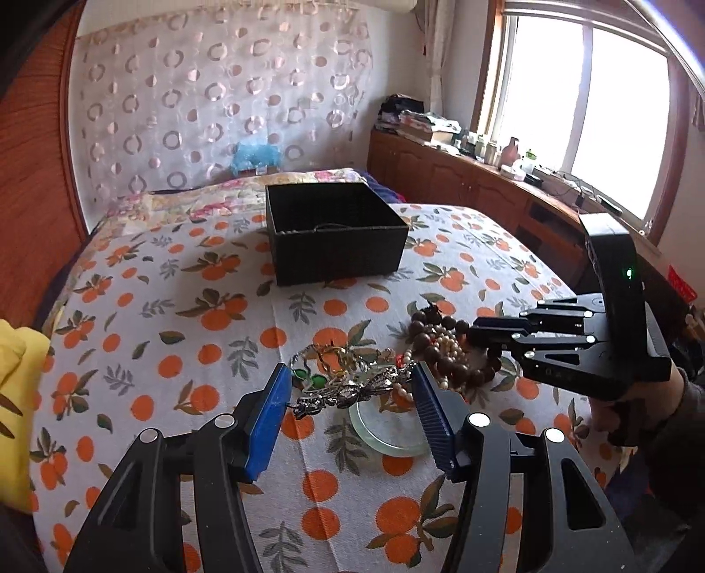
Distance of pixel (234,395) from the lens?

Estimated at 16.3 centimetres.

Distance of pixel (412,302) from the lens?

Estimated at 25.7 centimetres.

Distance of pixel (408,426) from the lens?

Estimated at 16.4 centimetres.

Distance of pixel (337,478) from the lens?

Estimated at 13.4 centimetres.

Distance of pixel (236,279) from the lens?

Estimated at 25.0 centimetres.

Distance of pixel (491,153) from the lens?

Estimated at 138.9 centimetres.

